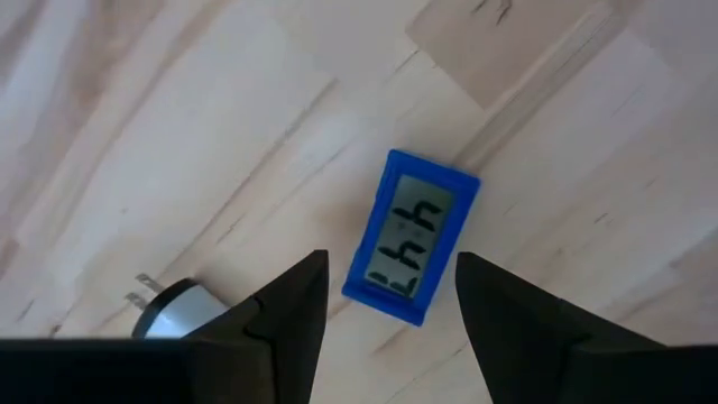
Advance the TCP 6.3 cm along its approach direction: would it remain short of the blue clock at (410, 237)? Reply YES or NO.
NO
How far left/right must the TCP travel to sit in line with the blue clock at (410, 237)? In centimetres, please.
right: 0.8 cm
